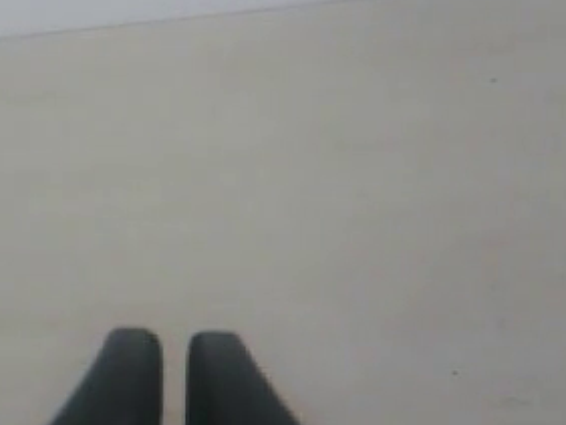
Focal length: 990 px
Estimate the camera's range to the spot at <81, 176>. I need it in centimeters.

I'd estimate 49.4 centimeters.

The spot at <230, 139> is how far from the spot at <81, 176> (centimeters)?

Around 8.1 centimeters.

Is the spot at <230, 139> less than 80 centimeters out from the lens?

Yes.

